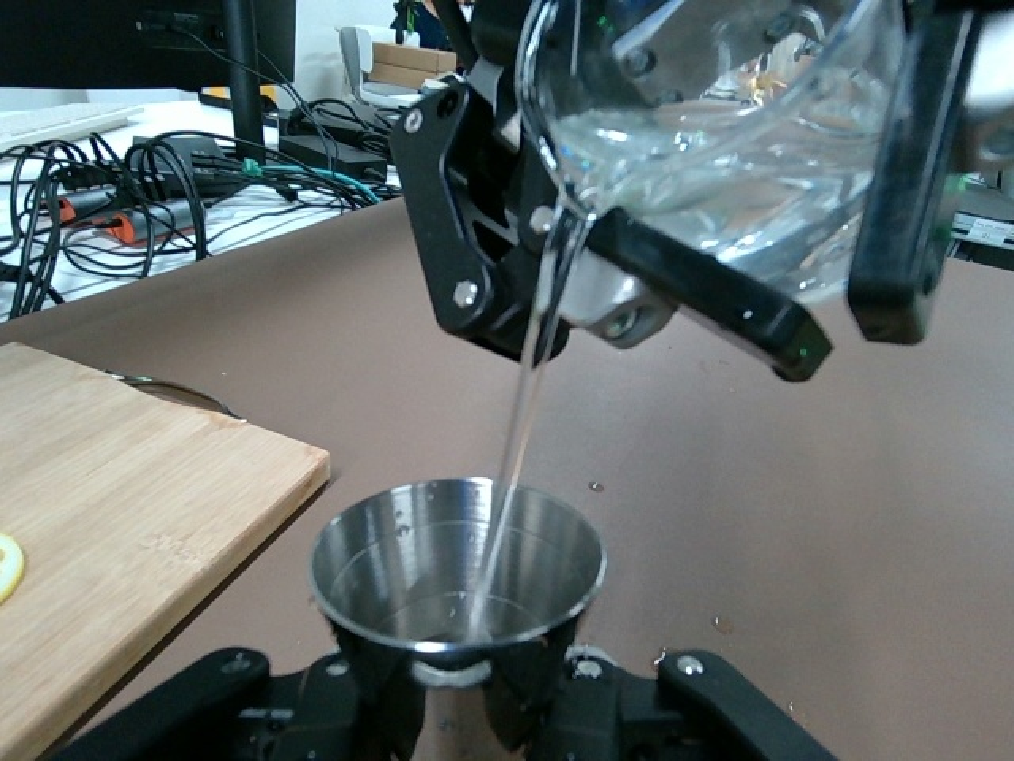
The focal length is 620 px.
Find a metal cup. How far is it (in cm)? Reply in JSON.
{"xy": [455, 680], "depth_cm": 8.9}
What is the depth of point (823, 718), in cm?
26.5
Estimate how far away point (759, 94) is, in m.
0.133
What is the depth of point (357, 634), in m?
0.092
